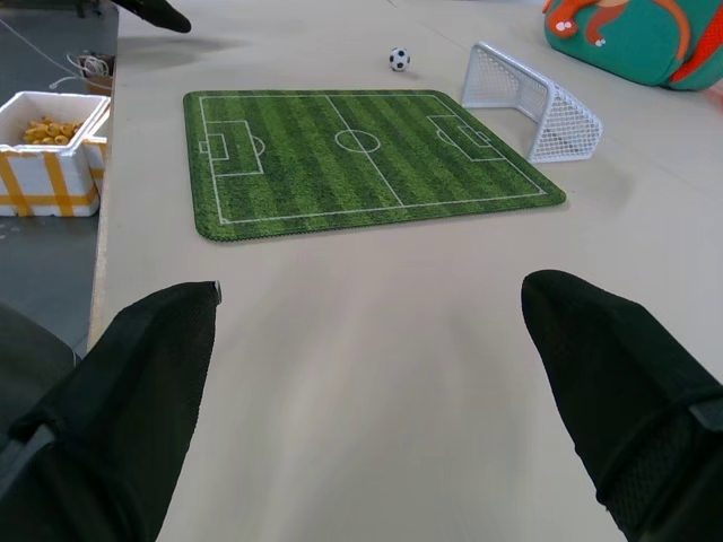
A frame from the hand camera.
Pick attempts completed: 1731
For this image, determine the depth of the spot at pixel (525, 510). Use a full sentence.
Relative to the camera, the spot at pixel (525, 510) sits at a depth of 13.3 centimetres.

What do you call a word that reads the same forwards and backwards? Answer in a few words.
A palindrome

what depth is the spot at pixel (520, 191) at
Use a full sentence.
From the look of it, the spot at pixel (520, 191) is 29.0 centimetres from the camera.

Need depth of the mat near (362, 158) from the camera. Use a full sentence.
The mat near (362, 158) lies at roughly 30.1 centimetres from the camera.

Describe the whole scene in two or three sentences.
A pale tabletop holds a green mat printed like a sports field, along with a small ball and a white toy goal. Dark gripper fingers reach in from the lower left and right, and part of a green and orange item shows at the top right. On the floor to the left is a white box with yellow tape.

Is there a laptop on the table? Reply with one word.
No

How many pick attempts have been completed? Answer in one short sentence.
1731 pick attempts have been completed.

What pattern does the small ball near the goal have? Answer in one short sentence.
It has black patches on a white background.

